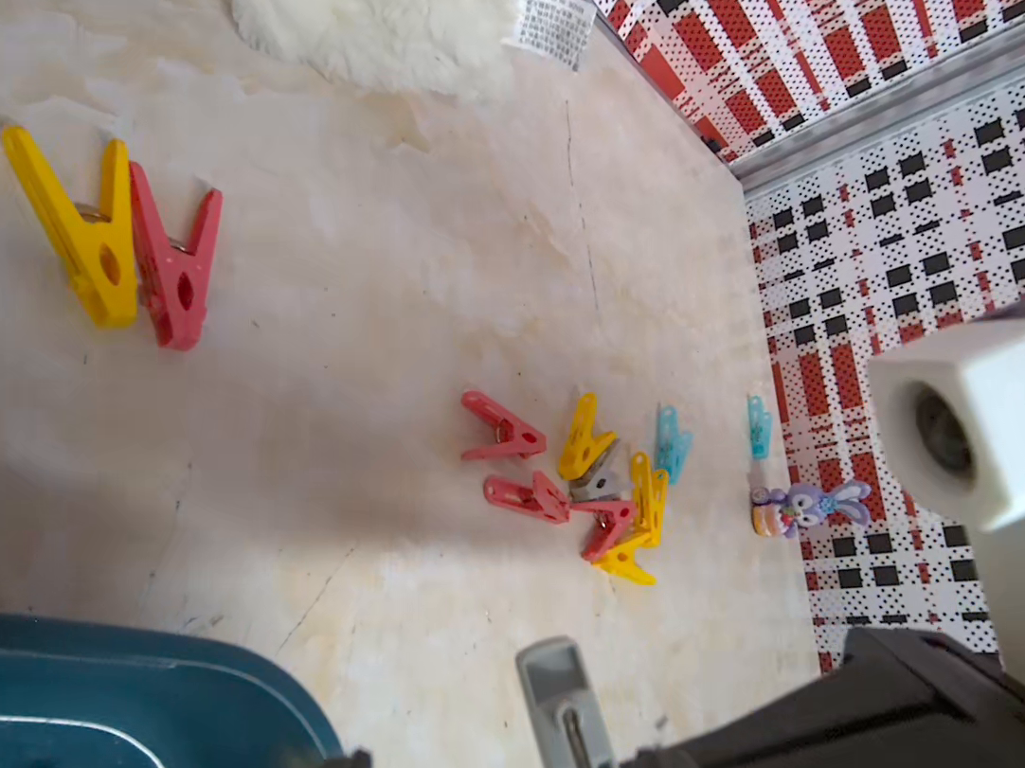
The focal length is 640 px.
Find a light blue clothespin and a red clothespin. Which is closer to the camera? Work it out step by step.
Light blue clothespin: at (671, 441), depth: about 45.5 cm
Red clothespin: at (178, 268), depth: about 20.1 cm
Depths: 20.1 < 45.5
Closer to the camera: red clothespin
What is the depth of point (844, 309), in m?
0.713
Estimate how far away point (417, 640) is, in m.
0.259
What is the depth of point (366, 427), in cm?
26.0
